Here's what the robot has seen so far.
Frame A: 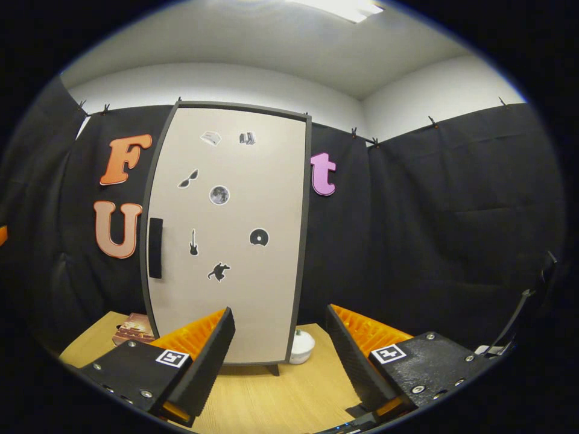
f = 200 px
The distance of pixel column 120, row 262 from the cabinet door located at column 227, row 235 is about 84.1 cm.
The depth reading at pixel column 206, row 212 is 41.7 cm.
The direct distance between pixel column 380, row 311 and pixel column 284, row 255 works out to 100.8 cm.
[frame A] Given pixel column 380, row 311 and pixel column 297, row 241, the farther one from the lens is pixel column 380, row 311.
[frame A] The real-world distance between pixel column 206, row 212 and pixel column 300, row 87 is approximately 225.9 cm.
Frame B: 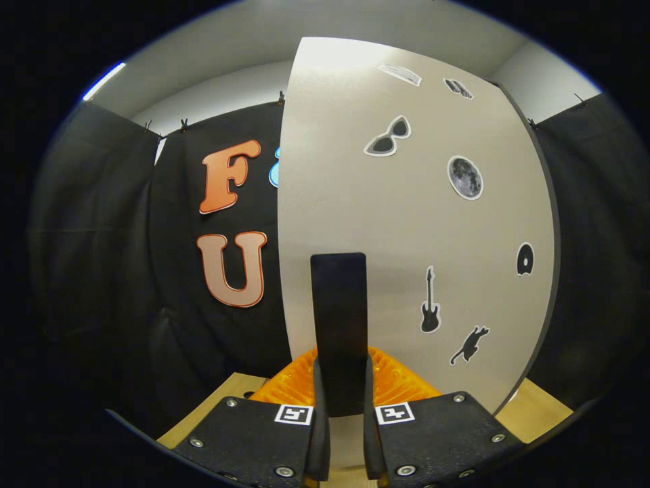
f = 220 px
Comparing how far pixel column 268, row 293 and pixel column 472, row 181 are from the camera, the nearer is pixel column 472, row 181.
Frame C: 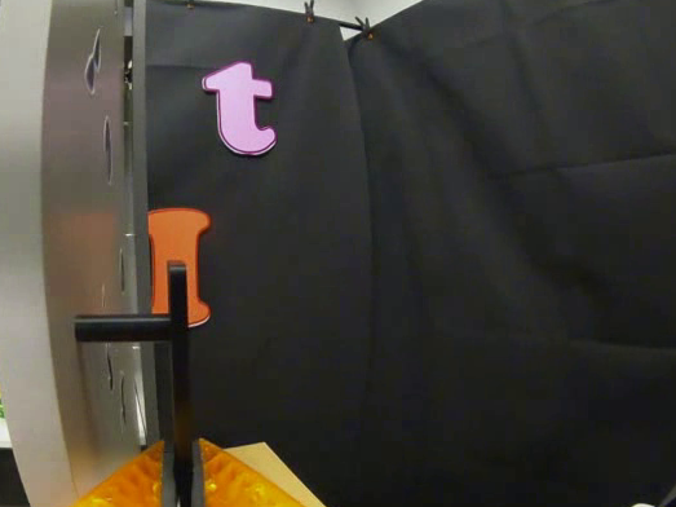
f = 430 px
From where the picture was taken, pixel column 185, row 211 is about 97.1 cm away.
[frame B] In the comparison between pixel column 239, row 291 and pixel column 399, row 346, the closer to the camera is pixel column 399, row 346.
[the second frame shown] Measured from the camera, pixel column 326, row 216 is 17.1 cm away.
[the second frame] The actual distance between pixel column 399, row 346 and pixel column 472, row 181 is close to 19.6 cm.
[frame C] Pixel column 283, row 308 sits 112.8 cm from the camera.
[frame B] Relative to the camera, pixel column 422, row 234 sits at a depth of 17.3 cm.
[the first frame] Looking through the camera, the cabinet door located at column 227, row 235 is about 42.8 cm away.
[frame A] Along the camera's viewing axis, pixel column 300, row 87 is 180.7 cm out.
